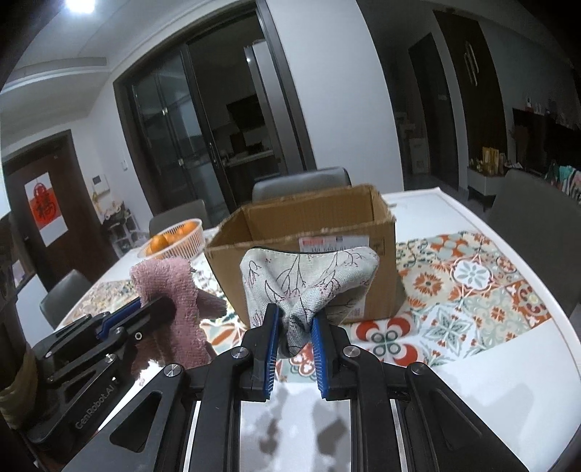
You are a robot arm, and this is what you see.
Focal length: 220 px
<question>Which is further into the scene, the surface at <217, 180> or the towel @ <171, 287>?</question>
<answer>The surface at <217, 180>.</answer>
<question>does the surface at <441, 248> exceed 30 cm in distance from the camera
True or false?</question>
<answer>True.</answer>
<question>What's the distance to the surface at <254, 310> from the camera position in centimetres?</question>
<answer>11.9 cm.</answer>
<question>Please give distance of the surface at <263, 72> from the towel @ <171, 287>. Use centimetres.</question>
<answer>176.7 cm.</answer>
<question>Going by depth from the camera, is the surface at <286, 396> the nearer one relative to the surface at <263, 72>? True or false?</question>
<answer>True.</answer>
